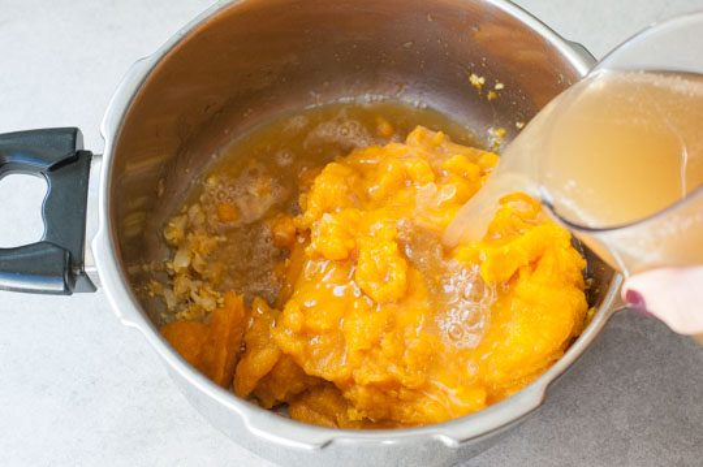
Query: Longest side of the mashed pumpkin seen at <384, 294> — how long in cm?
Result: 20.0 centimetres
